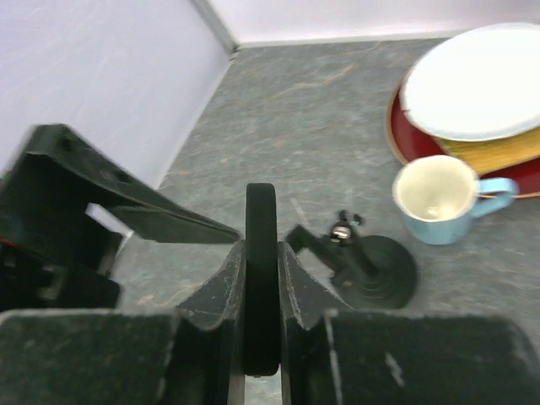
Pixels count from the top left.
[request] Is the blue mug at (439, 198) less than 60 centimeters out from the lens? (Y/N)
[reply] Y
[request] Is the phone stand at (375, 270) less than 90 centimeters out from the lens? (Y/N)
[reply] Y
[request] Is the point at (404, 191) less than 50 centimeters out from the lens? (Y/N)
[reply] Y
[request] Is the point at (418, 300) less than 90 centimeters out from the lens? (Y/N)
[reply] Y
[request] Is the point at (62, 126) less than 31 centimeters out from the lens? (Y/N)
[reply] Y
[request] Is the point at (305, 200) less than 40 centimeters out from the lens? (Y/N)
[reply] N
